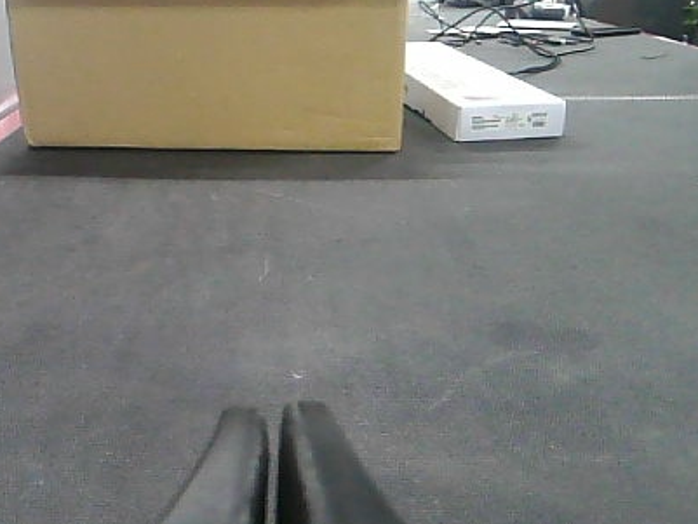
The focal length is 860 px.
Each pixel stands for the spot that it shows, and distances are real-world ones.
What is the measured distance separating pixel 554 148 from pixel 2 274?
667 mm

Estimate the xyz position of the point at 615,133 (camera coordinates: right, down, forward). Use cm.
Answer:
(34.1, -16.6, 113.9)

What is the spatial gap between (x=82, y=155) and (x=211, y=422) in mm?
614

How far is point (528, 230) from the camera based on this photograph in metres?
0.77

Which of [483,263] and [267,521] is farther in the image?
[483,263]

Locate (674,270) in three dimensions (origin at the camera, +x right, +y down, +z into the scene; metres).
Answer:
(0.250, 0.006, 0.691)

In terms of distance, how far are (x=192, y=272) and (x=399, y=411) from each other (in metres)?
0.25

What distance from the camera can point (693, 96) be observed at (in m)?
1.37

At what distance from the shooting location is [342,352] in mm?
547

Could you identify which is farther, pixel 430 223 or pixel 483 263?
pixel 430 223

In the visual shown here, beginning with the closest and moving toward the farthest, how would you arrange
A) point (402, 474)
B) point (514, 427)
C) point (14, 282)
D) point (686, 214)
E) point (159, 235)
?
1. point (402, 474)
2. point (514, 427)
3. point (14, 282)
4. point (159, 235)
5. point (686, 214)

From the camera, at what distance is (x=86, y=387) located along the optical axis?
49.6cm

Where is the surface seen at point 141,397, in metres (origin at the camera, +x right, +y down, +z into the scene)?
(-0.118, 0.078, 0.488)

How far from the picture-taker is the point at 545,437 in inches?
18.28

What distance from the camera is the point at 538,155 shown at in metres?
1.02

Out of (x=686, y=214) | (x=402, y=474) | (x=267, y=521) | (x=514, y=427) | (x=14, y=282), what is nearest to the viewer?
(x=267, y=521)

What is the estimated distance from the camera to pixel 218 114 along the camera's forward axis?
1.00 meters

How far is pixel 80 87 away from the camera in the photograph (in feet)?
3.23

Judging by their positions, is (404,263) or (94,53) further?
(94,53)

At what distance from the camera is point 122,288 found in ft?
2.08

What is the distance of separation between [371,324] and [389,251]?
14.4 centimetres

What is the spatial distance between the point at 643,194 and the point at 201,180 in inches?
17.65

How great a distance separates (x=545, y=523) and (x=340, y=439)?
1.056 feet
